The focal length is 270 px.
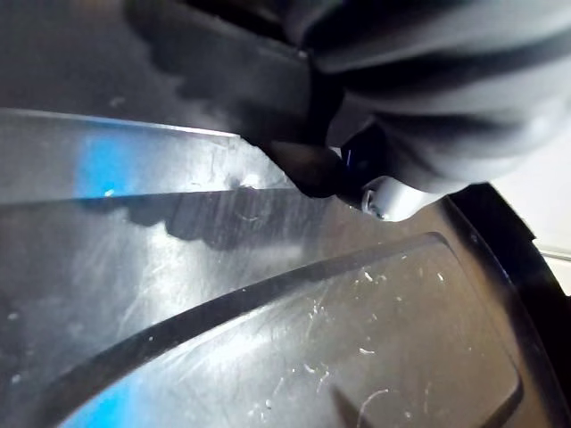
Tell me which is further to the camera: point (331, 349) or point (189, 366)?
point (331, 349)

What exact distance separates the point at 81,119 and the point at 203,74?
44 mm

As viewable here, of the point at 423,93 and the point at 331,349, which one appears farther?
the point at 331,349

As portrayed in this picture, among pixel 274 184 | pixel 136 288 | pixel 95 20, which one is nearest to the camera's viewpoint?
pixel 95 20

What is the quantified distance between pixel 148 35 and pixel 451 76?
87mm

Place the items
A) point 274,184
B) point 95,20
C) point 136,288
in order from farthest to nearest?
point 274,184 > point 136,288 > point 95,20

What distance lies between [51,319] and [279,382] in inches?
2.97

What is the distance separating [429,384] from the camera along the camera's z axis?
0.14 metres

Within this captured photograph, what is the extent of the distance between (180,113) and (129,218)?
0.141 ft

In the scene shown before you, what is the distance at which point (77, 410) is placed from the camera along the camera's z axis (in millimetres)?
77

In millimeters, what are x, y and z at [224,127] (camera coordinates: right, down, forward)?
(-28, -39, 111)

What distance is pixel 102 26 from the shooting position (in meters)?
0.07

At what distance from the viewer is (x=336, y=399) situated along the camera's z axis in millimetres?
107

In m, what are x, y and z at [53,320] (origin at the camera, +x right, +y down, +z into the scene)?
(-0.074, 0.031, 0.083)

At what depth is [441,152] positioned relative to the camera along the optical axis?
80 mm

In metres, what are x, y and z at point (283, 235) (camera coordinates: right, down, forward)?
(-0.004, 0.006, 0.116)

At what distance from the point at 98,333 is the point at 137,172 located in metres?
0.06

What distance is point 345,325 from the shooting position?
0.369ft

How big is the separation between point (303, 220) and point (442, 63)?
0.07 metres

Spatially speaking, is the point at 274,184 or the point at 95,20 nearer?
the point at 95,20

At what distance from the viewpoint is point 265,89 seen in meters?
0.11

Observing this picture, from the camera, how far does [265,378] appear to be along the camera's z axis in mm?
88

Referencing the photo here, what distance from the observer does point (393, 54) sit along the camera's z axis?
6.8 cm
